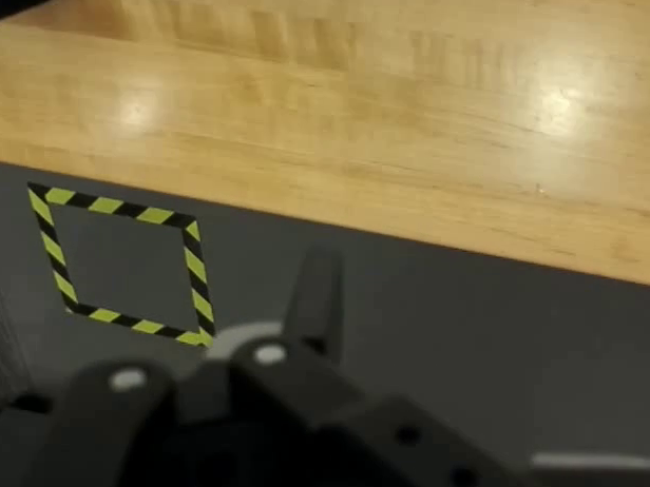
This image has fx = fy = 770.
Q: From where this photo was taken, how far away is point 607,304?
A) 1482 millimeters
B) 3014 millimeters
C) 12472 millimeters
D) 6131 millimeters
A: A
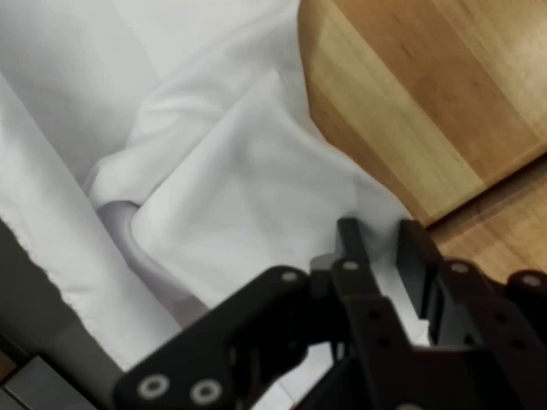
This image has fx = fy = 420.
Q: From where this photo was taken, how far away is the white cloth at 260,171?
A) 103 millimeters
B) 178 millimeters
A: B
